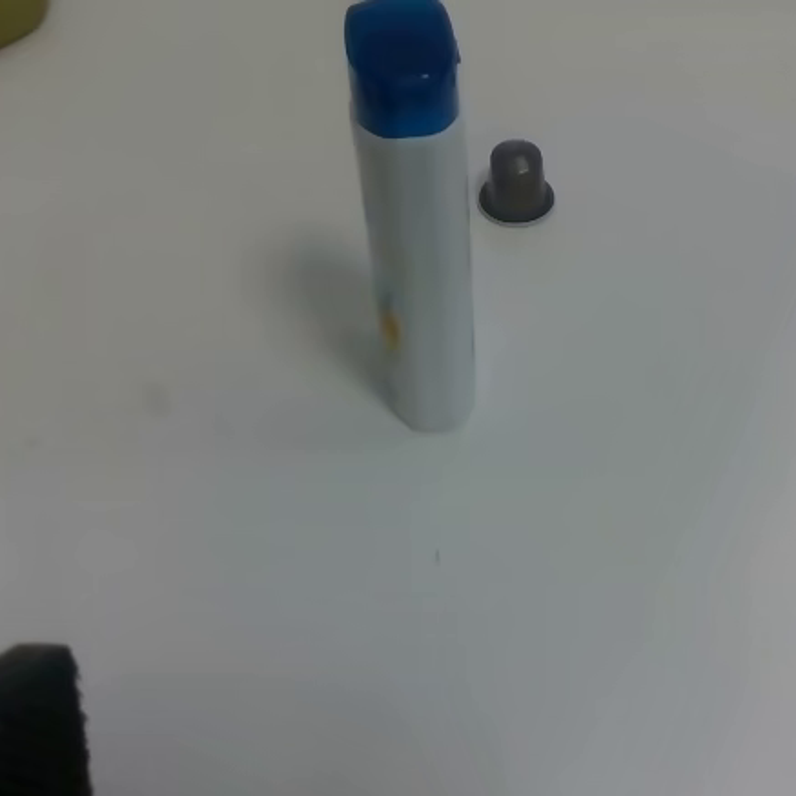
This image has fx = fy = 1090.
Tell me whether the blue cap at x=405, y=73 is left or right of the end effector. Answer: left
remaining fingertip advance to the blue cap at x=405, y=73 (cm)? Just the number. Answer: 23.2
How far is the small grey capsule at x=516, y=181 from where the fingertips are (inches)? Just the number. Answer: 16.1
